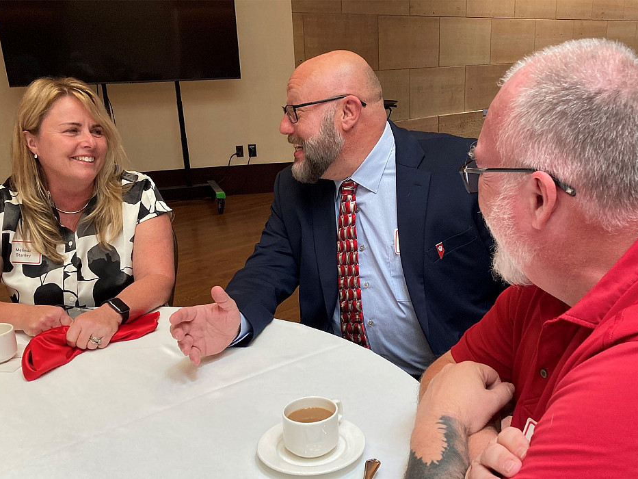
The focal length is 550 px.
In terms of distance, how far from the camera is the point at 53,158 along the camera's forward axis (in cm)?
196

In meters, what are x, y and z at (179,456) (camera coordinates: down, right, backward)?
(0.38, -0.25, -0.98)

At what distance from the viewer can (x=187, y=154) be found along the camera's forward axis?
611cm

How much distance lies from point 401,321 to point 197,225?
3.85 metres

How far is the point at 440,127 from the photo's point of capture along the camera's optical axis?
310 inches

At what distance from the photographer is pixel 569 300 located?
0.86m

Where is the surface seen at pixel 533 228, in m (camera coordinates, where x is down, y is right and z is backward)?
(-0.02, 0.32, -0.82)

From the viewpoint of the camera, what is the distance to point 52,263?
1866 mm

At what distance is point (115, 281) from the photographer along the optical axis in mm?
1912

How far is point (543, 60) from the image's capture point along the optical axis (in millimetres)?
820

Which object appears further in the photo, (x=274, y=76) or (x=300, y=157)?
(x=274, y=76)

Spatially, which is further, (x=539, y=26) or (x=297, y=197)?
(x=539, y=26)

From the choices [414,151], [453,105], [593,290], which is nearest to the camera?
[593,290]

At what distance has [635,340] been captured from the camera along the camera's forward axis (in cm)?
61

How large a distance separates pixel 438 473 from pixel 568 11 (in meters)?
9.34

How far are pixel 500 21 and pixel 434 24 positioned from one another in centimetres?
132

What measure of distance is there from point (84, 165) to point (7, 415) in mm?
1043

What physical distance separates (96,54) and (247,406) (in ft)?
17.2

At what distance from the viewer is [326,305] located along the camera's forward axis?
73.1 inches

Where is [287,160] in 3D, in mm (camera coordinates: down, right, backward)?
(-949, -377, -6635)

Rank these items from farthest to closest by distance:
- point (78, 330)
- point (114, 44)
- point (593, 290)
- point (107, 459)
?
point (114, 44), point (78, 330), point (107, 459), point (593, 290)

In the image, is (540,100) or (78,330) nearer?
(540,100)

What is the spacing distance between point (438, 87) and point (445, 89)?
0.47 ft
